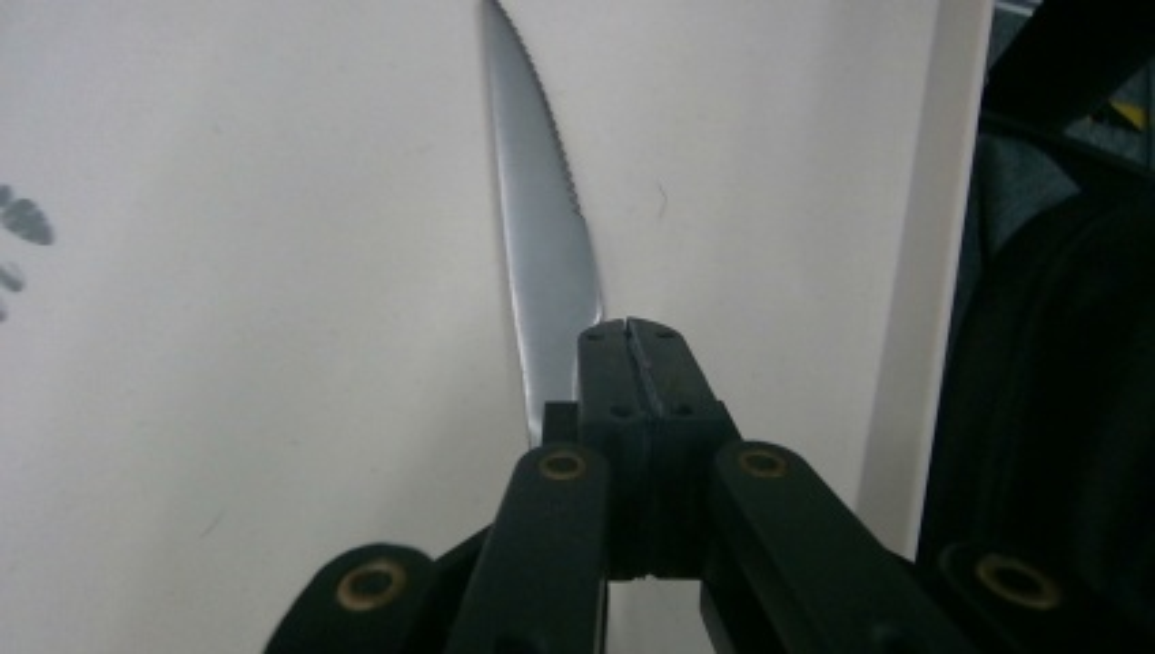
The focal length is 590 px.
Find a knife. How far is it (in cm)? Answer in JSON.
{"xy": [551, 265], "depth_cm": 14.8}
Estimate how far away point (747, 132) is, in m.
0.160
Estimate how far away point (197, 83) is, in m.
0.153
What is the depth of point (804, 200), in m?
0.157
